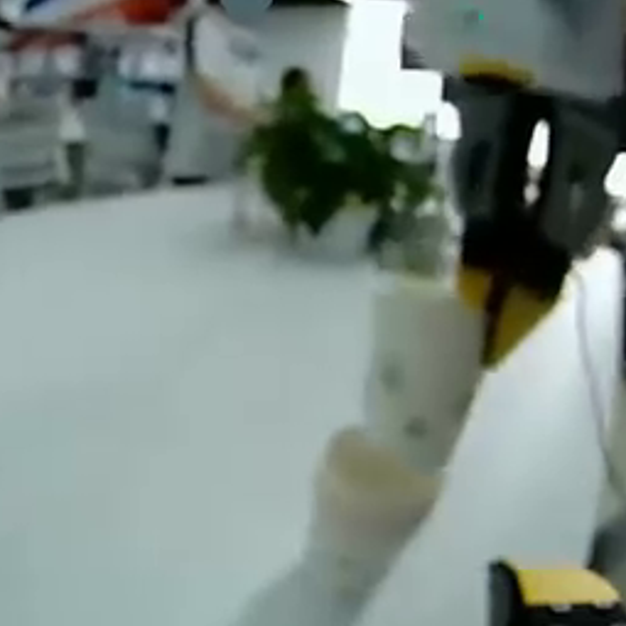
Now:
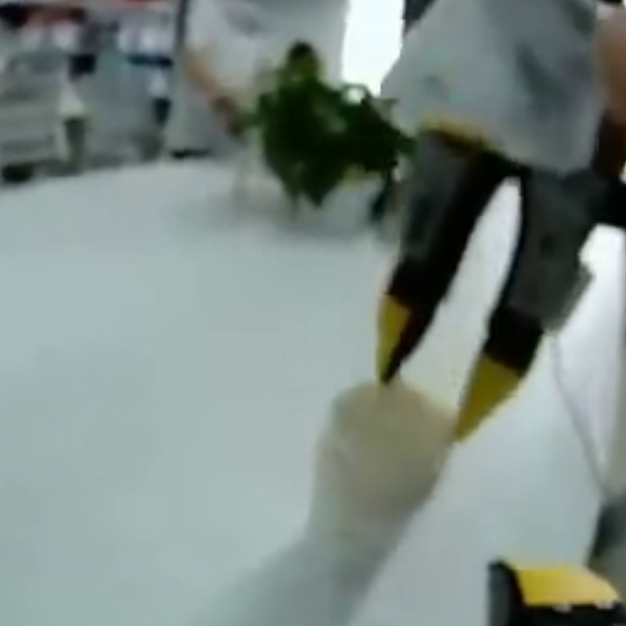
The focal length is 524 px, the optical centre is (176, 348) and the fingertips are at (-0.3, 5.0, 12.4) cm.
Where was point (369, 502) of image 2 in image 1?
[367, 528]
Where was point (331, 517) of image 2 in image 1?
[330, 544]
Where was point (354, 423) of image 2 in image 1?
[352, 453]
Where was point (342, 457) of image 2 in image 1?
[340, 488]
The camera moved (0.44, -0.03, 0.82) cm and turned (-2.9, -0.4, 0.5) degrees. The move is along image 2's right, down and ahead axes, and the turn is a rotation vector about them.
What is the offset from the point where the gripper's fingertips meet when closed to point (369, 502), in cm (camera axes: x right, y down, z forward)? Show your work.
Match in image 1: (367, 528)
Lens distortion: too large to triangulate
Depth ≈ 25.8 cm
Right of the camera ≈ 10.3 cm
Down from the camera ≈ 8.2 cm
From the fingertips = (right, down, depth) - fingertips = (10.3, 8.2, 25.8) - (-0.3, 5.0, 12.4) = (10.6, 3.2, 13.4) cm
Between the fingers? no
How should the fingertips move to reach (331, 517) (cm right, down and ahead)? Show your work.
Match in image 1: (330, 544)
Lens distortion: too large to triangulate
Depth ≈ 29.0 cm
Right of the camera ≈ 9.2 cm
Down from the camera ≈ 10.0 cm
From the fingertips = (right, down, depth) - fingertips = (9.2, 10.0, 29.0) - (-0.3, 5.0, 12.4) = (9.5, 5.0, 16.6) cm
Between the fingers? no
